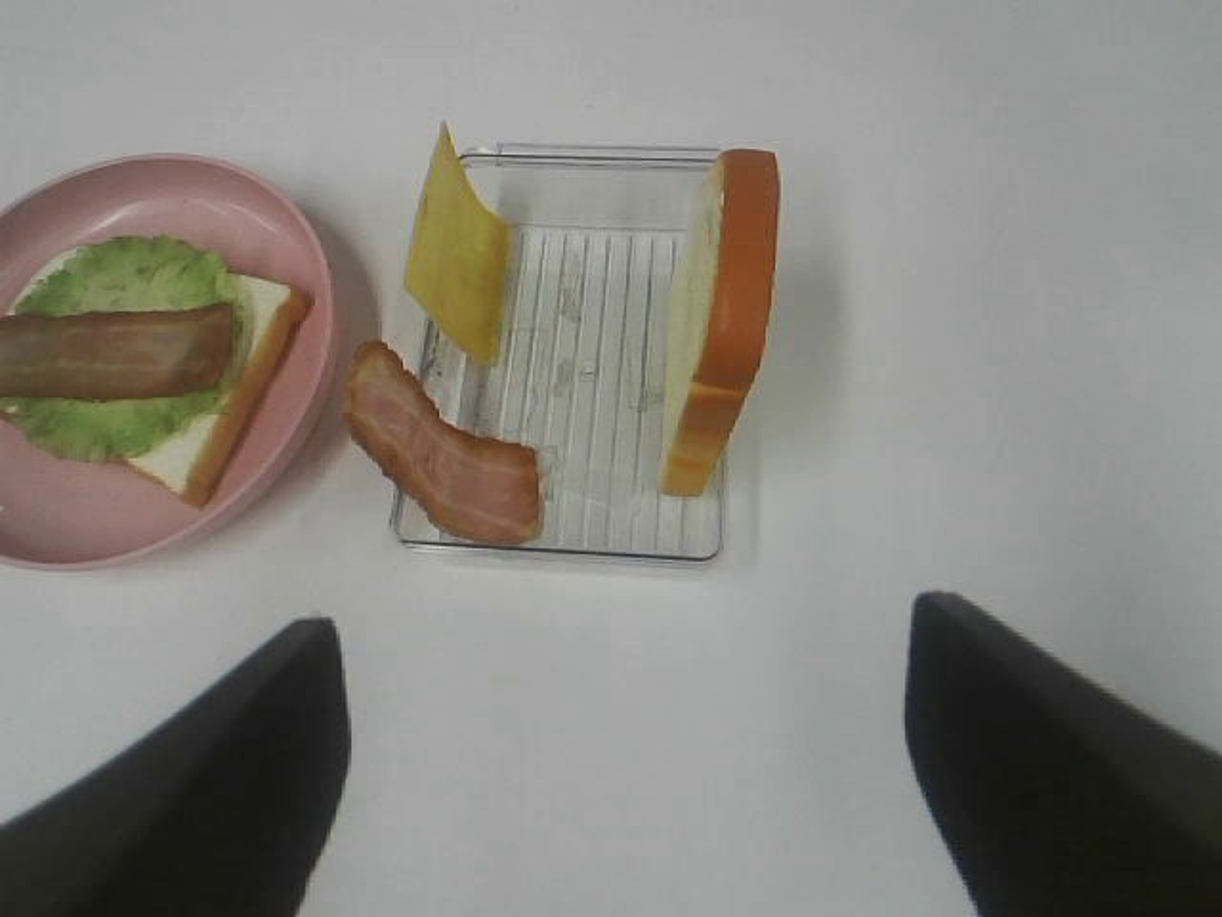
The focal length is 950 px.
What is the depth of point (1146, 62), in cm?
49.9
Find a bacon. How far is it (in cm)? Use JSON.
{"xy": [472, 482], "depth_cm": 41.0}
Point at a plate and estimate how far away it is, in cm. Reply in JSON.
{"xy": [69, 514], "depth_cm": 43.4}
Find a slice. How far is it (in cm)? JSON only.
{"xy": [728, 262], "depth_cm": 31.1}
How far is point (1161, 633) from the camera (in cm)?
39.1
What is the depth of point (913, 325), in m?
0.451
